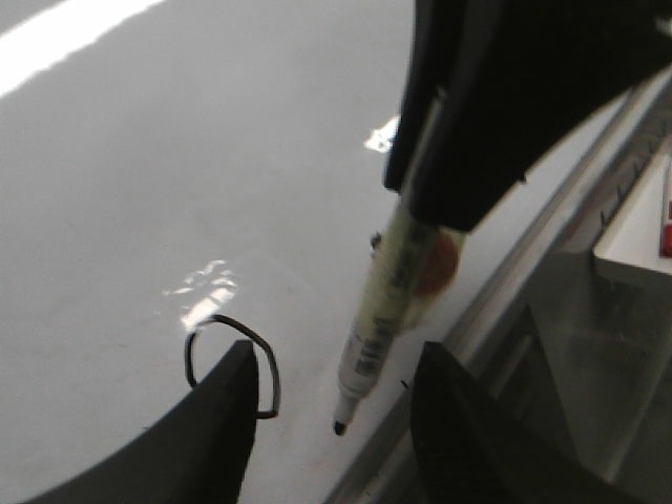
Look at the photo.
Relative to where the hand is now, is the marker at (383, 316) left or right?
Right, I think.
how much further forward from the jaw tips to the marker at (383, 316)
I'd say 0.051 meters.
